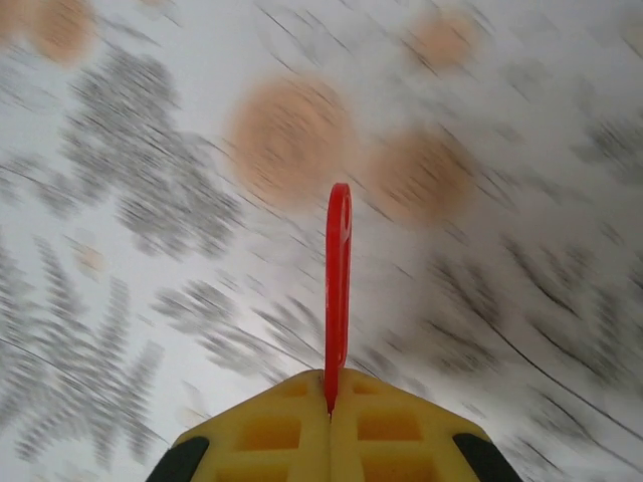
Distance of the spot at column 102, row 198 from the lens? Roughly 14.8 cm from the viewpoint.
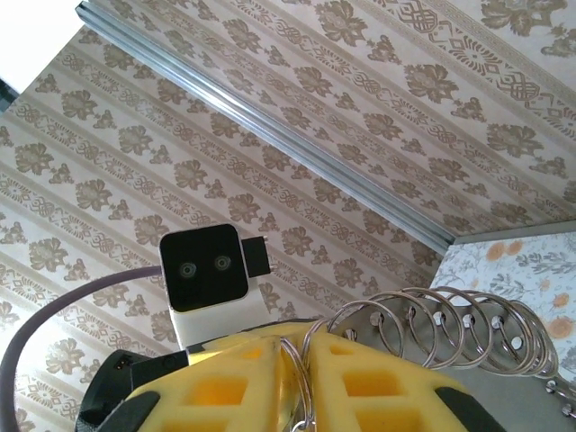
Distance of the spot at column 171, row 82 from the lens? Roughly 77.2 cm from the viewpoint.
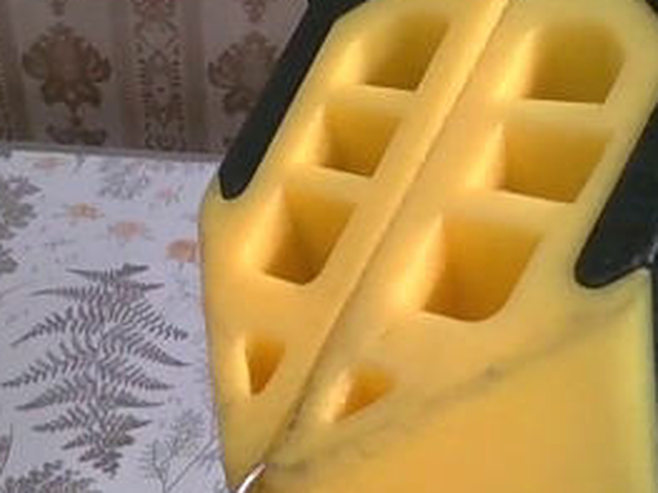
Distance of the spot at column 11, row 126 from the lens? Roughly 75.5 cm from the viewpoint.
